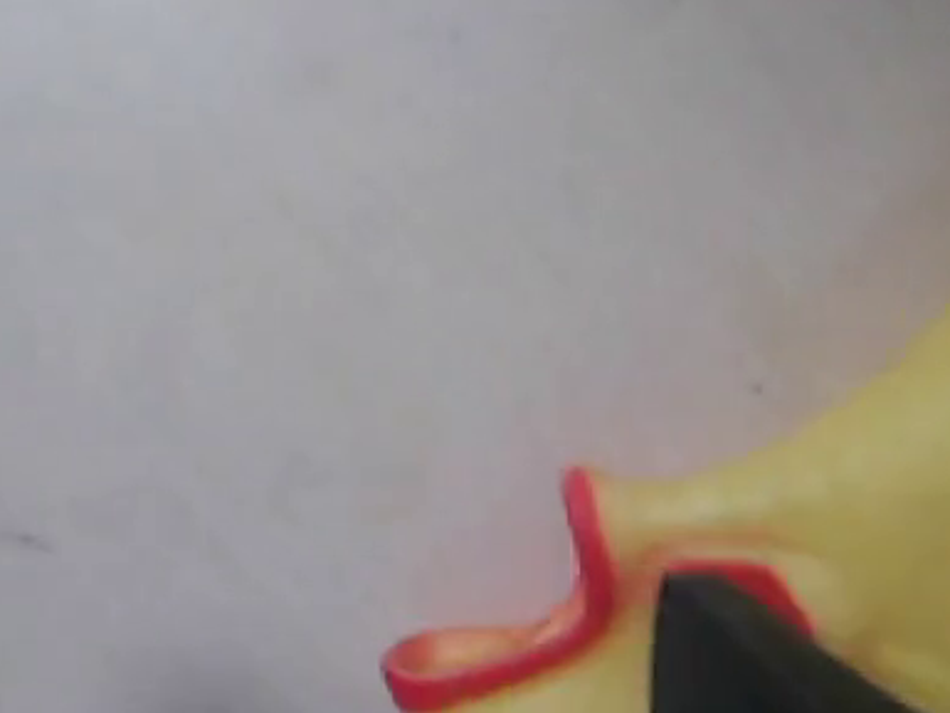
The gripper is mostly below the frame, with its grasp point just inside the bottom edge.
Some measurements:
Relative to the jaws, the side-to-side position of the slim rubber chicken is 55 millimetres right.
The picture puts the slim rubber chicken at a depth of 114 millimetres.
